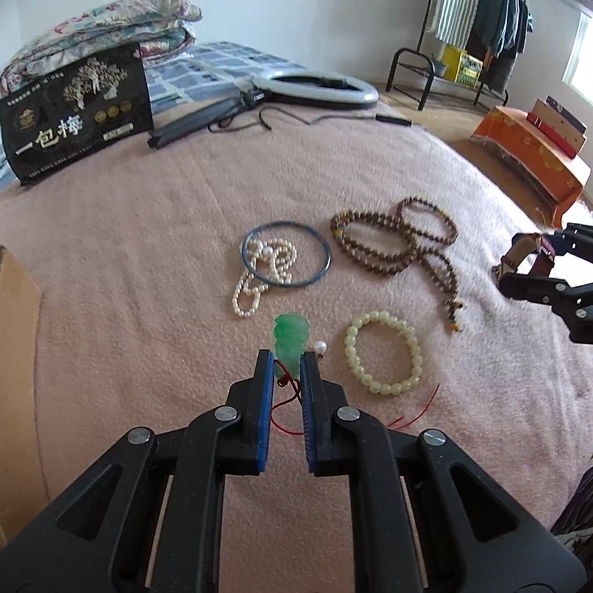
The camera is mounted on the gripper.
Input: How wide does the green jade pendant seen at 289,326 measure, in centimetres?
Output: 1.4 centimetres
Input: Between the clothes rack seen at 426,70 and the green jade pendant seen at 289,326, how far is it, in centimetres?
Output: 205.6 centimetres
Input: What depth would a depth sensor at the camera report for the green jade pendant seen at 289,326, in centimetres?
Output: 13.3 centimetres
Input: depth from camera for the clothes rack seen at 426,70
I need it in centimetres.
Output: 125.6 centimetres
